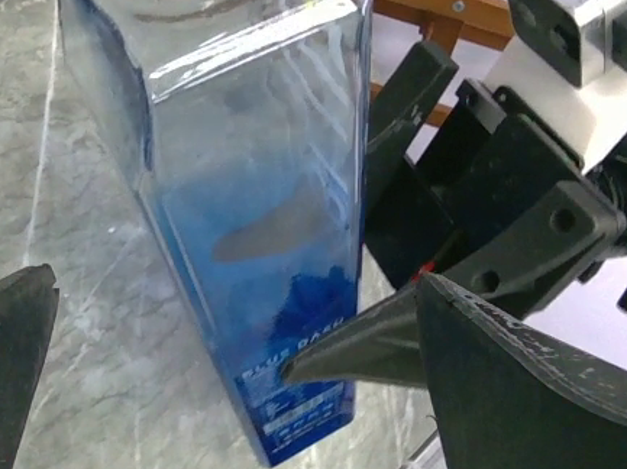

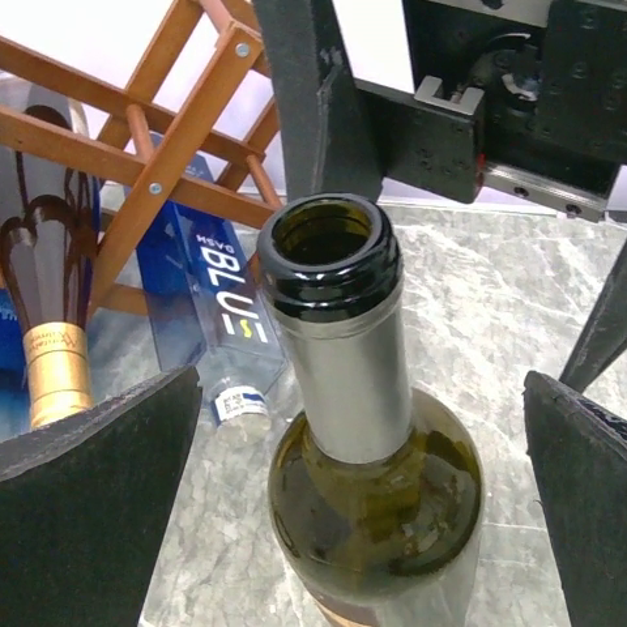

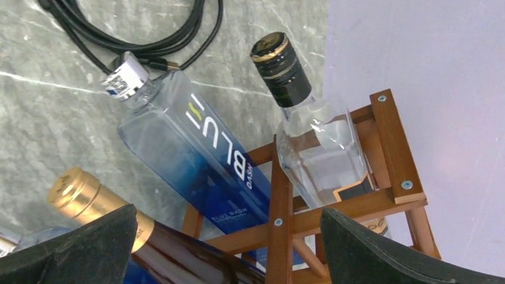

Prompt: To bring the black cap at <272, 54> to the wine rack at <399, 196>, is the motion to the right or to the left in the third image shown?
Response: Right

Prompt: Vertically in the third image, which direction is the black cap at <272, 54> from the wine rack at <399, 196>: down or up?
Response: Up

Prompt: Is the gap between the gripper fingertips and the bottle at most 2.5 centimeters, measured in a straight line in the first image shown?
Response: No

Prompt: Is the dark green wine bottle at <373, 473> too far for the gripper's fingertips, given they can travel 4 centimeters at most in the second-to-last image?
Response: No

